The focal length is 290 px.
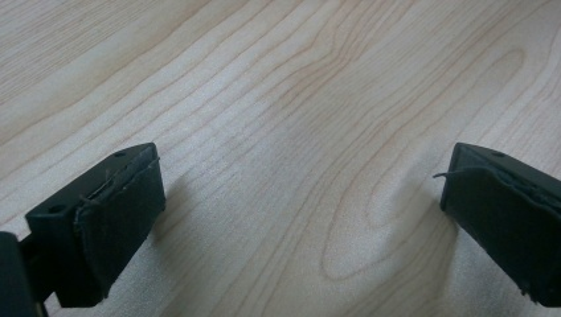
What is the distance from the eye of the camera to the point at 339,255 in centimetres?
9.2

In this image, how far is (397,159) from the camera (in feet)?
0.34

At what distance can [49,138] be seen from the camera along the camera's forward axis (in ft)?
0.35

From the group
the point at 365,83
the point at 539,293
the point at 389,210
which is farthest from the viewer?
the point at 365,83

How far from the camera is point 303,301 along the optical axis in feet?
0.28

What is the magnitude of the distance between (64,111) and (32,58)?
3.3cm

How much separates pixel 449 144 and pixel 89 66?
0.15m

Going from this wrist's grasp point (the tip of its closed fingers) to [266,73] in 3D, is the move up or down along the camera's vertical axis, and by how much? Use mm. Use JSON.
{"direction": "up", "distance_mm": 38}

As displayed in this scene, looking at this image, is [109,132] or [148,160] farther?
[109,132]

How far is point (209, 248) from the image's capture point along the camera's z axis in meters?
0.09

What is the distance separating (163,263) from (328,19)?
12.2 cm

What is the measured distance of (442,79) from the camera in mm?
120

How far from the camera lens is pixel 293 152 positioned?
4.16 inches

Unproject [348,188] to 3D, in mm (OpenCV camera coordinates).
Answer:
(24, 10, 101)

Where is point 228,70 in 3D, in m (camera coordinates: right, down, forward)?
(-0.022, -0.037, 0.120)

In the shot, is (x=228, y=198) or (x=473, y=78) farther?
(x=473, y=78)

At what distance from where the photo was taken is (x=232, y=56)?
123 millimetres

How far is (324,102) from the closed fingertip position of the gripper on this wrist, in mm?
26

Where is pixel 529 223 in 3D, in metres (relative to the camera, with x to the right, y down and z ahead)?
(0.054, 0.014, 0.061)

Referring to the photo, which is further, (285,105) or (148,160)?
(285,105)

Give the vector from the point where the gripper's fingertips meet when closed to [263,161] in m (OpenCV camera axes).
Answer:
(-0.016, -0.001, -0.007)

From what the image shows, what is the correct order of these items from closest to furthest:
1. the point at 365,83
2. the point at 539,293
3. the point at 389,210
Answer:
the point at 539,293
the point at 389,210
the point at 365,83

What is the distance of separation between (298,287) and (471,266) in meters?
0.06

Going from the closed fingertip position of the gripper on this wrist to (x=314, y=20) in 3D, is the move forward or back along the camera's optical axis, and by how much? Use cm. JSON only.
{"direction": "forward", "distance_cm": 2.0}

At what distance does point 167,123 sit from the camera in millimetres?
110

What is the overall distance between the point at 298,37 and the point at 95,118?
0.09 metres

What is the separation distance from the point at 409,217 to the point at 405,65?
0.216ft
